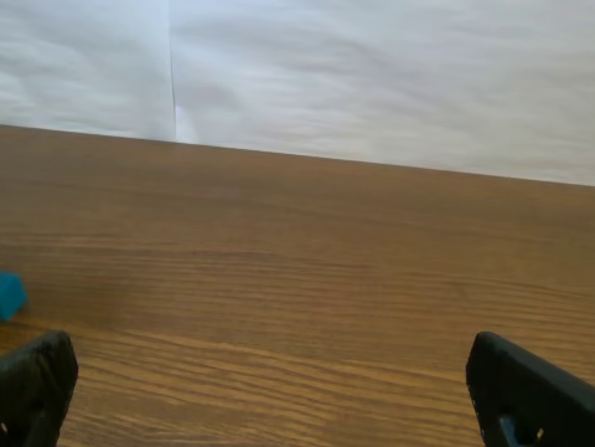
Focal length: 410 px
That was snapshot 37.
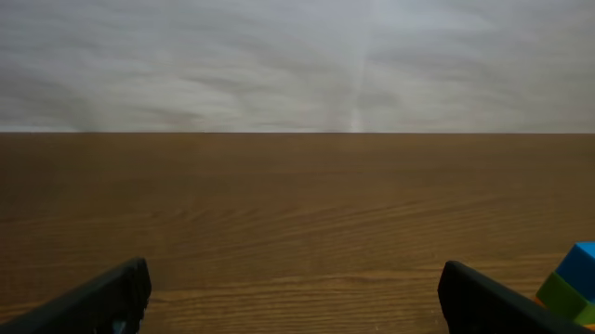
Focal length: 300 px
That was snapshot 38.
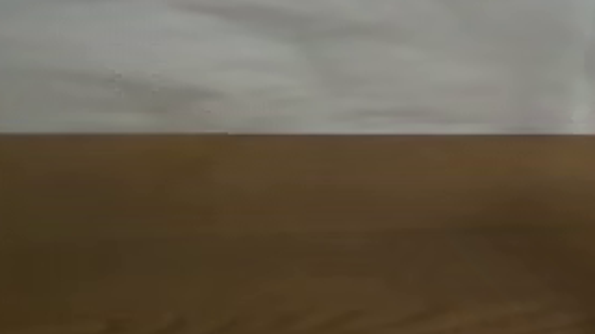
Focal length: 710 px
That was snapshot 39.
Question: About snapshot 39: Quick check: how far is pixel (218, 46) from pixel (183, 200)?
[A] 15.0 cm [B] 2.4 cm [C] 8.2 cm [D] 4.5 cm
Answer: A

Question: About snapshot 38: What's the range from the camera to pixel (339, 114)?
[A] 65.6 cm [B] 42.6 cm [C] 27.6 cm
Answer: A

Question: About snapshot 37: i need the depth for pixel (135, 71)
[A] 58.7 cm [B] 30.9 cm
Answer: A

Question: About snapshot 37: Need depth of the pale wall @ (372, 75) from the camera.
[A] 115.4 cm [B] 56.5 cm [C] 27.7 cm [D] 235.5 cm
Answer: B

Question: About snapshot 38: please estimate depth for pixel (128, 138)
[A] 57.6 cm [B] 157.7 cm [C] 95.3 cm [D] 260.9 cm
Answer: A

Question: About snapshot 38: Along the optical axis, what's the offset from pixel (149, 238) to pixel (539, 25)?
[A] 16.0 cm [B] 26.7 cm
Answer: B

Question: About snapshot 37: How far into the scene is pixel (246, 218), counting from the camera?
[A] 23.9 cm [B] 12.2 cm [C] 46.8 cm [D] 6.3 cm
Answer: C

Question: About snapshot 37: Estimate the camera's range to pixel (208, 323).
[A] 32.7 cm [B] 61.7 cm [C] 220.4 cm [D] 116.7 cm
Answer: A

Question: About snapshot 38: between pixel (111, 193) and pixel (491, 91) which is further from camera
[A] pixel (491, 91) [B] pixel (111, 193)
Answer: A

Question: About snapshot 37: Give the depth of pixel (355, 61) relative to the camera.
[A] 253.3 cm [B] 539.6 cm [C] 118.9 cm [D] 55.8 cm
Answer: D

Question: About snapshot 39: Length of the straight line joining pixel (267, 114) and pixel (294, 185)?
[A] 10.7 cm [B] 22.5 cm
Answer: A

